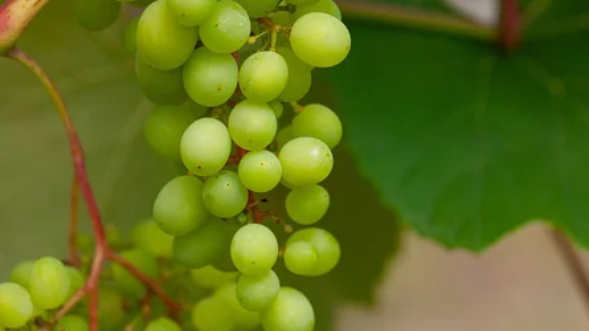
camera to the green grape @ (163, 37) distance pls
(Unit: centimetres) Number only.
30
